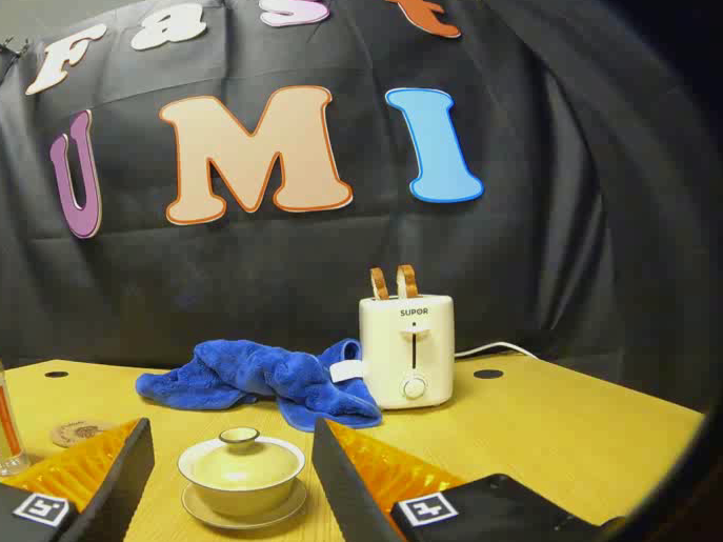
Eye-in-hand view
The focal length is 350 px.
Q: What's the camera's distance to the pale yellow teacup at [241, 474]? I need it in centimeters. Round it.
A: 17
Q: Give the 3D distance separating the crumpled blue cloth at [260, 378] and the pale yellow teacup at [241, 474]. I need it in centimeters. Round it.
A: 30
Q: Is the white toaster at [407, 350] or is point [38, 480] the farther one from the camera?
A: white toaster at [407, 350]
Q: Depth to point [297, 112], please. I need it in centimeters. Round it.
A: 66
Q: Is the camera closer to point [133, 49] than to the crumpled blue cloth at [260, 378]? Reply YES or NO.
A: NO
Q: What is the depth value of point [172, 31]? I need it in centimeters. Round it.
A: 64
